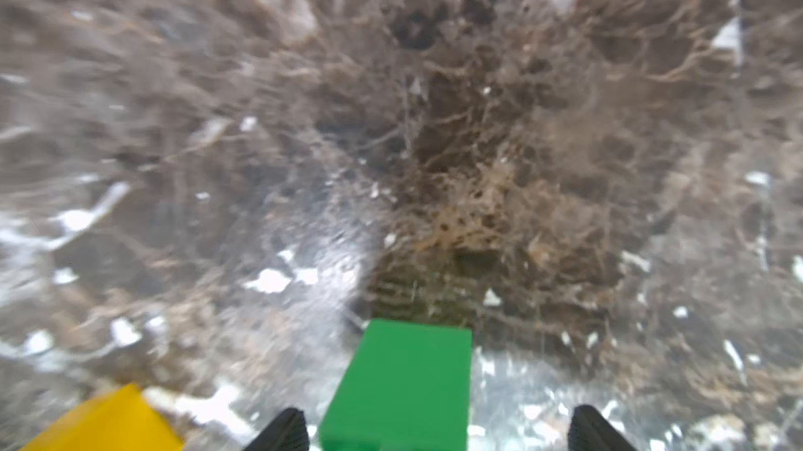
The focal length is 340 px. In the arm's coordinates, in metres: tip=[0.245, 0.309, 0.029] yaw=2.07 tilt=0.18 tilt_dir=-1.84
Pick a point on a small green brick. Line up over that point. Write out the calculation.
Small green brick: at (401, 392)
Where the gripper would land: (441, 425)
Error right in the image ≈ -0.009 m
Error up in the image ≈ 0.017 m
Image right, in the arm's axes = (cos(yaw), sin(yaw)) = (cos(2.07), sin(2.07)) = (-0.479, 0.878)
Image up, in the arm's axes = (-sin(yaw), cos(yaw)) = (-0.878, -0.479)
Move = error right × image right + error up × image up = -0.009 × (-0.479, 0.878) + 0.017 × (-0.878, -0.479) = (-0.011, -0.016) m
New position = tip + move = (0.245, 0.309) + (-0.011, -0.016) = (0.234, 0.293) m
Length of the move = √((-0.011)² + (-0.016)²) = 0.019 m
Already lined up (within 0.02 m)? 0.019 < 0.02, so yes
